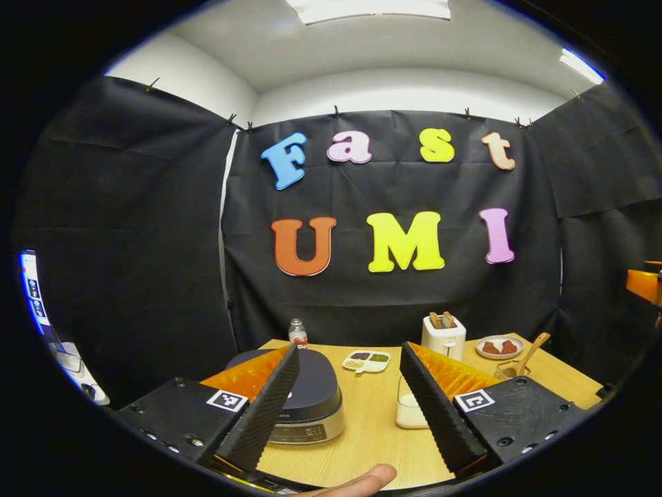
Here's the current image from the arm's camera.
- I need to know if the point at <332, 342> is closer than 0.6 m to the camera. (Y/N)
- N.
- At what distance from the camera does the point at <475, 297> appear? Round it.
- Roughly 78 cm from the viewpoint.
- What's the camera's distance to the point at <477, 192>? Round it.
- I'd say 80 cm.
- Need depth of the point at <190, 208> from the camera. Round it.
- 87 cm from the camera.
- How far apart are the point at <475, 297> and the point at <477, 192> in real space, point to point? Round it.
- ~54 cm
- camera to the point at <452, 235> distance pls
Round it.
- Close to 83 cm.
